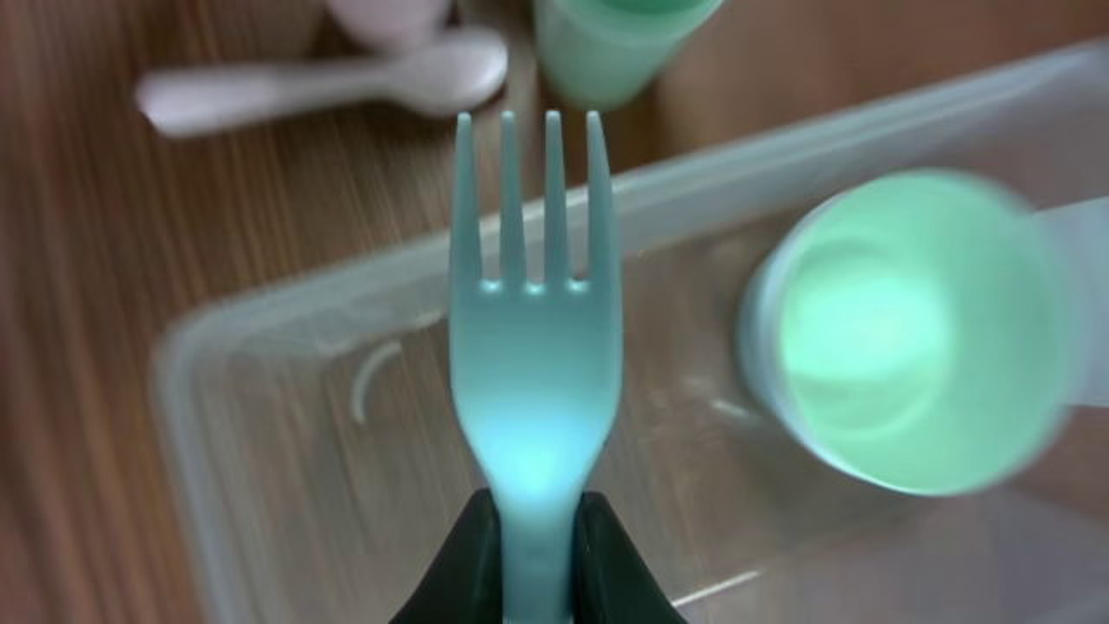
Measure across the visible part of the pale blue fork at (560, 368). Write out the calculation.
Actual span: about 2.6 cm
Edge pixels: (451, 368), (621, 368)
Apparent span = 621 - 451 = 170 px
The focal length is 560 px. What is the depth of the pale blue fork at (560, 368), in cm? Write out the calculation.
Distance from the camera = focal length * actual span / apparent span = 560 * 2.6 / 170 = 8.6 cm
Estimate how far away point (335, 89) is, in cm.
25.9
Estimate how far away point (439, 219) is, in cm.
26.1
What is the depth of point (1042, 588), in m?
0.288
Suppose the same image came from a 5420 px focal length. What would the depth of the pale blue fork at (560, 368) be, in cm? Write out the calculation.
Distance from the camera = focal length * actual span / apparent span = 5420 * 2.6 / 170 = 82.9 cm
